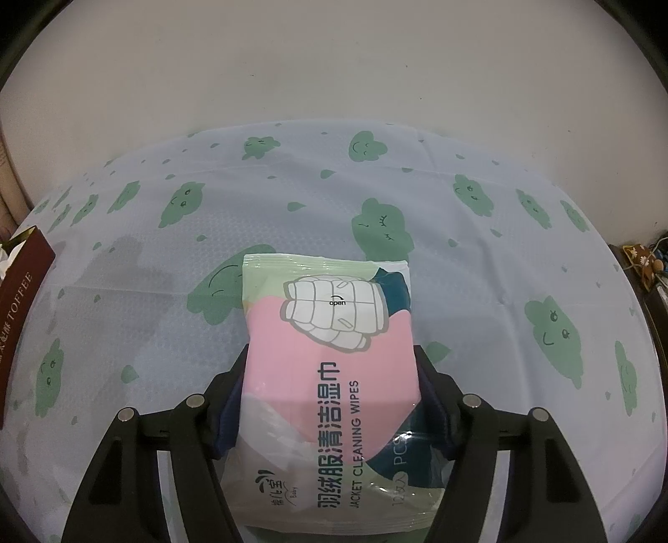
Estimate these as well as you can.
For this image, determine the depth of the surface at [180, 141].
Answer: 307 mm
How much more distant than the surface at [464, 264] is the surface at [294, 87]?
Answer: 109 mm
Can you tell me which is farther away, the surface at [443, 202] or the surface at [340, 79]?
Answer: the surface at [340, 79]
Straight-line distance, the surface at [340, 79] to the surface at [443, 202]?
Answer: 222 mm
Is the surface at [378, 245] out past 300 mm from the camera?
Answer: no
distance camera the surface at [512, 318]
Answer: 133 mm
